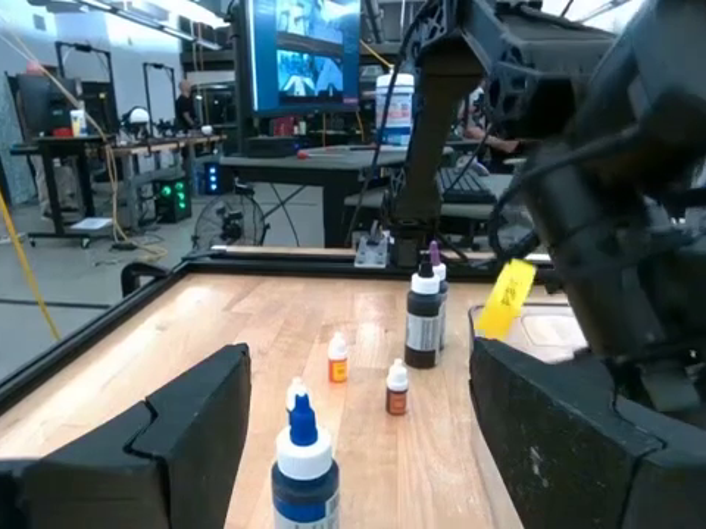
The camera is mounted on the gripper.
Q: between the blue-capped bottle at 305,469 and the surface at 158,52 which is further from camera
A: the surface at 158,52
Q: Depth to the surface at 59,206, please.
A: 3563 mm
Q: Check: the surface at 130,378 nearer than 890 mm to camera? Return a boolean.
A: true
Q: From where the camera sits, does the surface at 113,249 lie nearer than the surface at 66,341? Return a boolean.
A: false
